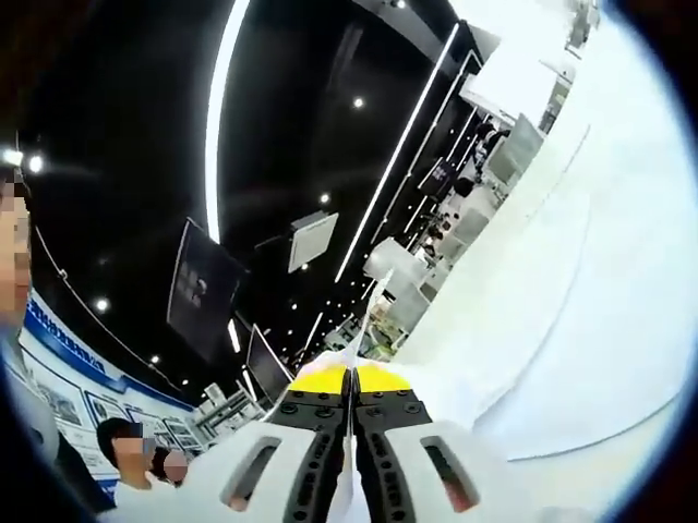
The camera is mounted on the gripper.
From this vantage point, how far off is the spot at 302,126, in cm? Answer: 237.9
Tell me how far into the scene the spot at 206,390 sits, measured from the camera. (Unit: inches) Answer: 137.8
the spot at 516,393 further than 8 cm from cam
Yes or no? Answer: yes
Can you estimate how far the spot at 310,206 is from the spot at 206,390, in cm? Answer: 418.0
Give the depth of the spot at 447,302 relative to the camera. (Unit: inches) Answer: 22.6
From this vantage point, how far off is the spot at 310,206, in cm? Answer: 352.1
